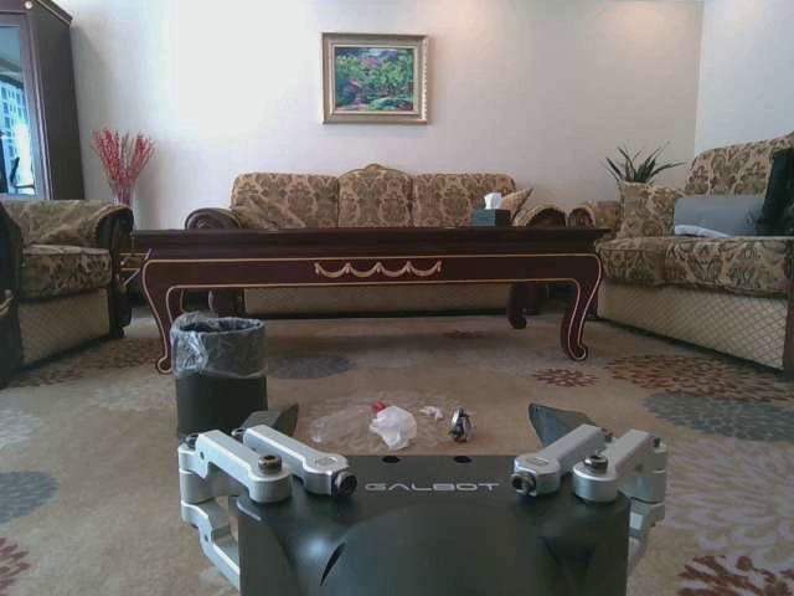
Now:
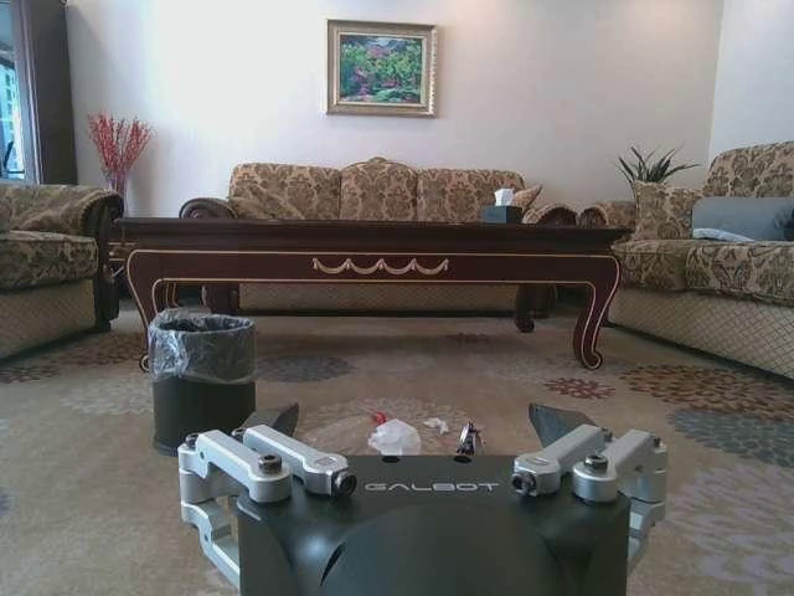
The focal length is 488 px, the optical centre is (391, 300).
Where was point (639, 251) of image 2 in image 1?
[623, 248]
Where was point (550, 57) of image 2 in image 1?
[537, 63]
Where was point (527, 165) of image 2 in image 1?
[517, 168]
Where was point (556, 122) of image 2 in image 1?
[545, 125]
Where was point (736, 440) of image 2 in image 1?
[702, 418]
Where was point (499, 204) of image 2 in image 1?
[488, 207]
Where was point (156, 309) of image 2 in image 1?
[171, 315]
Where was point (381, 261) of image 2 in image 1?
[378, 264]
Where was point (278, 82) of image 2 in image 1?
[276, 94]
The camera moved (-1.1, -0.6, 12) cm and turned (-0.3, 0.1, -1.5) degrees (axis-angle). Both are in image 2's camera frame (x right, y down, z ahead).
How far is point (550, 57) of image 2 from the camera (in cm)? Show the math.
In image 1: (537, 63)
Lens distortion: small
With the camera's turn undone = (537, 63) rotated by (0.3, -0.1, 1.5) degrees = (543, 64)
Parallax in x = 543 - 550 = -7 px, too small to triangulate
Depth by eye ≈ 359.5 cm
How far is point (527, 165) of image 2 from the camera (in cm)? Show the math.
In image 1: (517, 168)
Lens distortion: small
With the camera's turn undone = (517, 168) rotated by (0.3, -0.1, 1.5) degrees = (520, 169)
Parallax in x = 520 - 527 = -7 px, too small to triangulate
Depth by eye ≈ 368.5 cm
